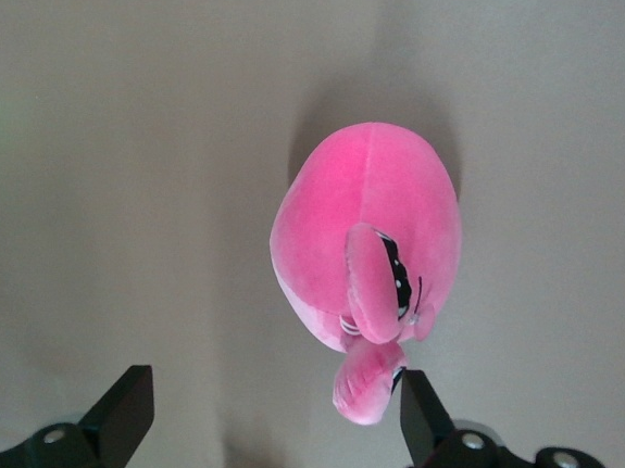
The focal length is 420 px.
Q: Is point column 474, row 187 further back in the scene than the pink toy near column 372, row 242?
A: yes
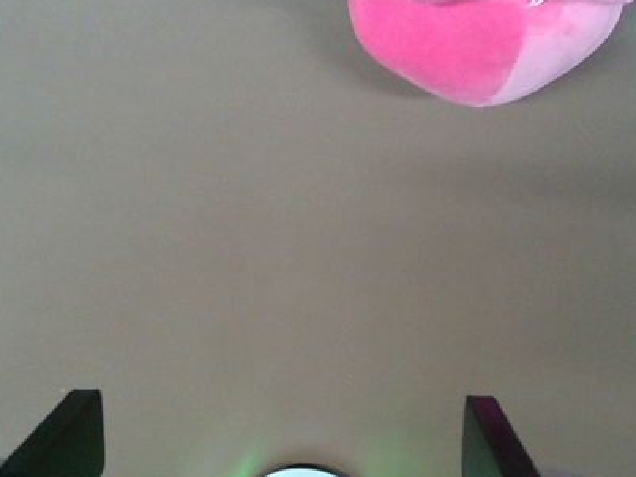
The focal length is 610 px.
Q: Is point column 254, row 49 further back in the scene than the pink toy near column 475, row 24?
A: yes
